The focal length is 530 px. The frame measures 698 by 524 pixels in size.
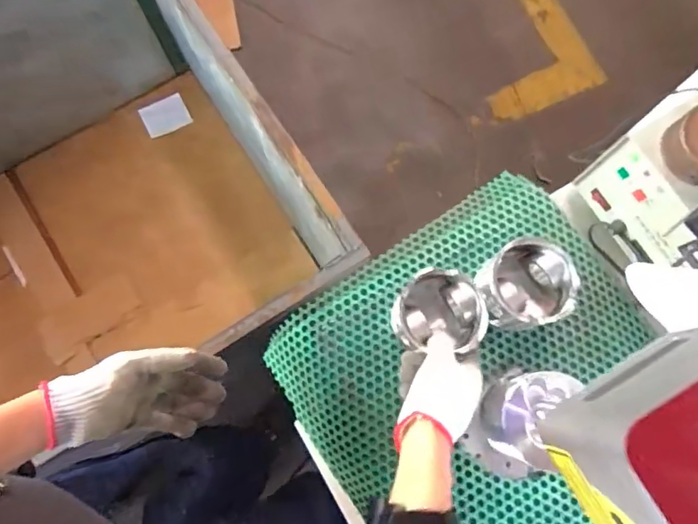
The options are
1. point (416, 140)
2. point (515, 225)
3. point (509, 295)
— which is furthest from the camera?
point (416, 140)

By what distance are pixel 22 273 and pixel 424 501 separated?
3.822ft

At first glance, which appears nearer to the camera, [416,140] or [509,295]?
[509,295]

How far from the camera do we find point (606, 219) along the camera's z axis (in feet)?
2.169

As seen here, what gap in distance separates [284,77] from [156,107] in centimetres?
51.2

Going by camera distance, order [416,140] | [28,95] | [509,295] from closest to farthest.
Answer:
[509,295] → [28,95] → [416,140]

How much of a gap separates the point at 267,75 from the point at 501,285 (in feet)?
4.331

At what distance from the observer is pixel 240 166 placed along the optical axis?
1264mm

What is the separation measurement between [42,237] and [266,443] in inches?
28.03

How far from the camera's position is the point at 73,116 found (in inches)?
46.80

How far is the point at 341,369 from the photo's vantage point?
61.5 centimetres

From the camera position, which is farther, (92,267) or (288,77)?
(288,77)

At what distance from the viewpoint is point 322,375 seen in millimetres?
619

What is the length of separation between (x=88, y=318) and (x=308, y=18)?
109.2cm

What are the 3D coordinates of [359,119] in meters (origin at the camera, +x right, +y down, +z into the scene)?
(0.033, -0.440, 1.651)

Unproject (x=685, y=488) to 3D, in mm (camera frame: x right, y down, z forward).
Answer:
(135, 91, 214)

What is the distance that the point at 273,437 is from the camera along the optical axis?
4.267 feet

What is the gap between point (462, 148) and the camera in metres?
1.605

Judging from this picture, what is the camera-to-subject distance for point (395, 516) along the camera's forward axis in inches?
16.46

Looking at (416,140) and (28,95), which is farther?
(416,140)

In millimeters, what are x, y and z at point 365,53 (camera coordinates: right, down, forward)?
(51, -647, 1655)

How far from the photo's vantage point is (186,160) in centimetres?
125.6

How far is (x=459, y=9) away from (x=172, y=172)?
39.94 inches
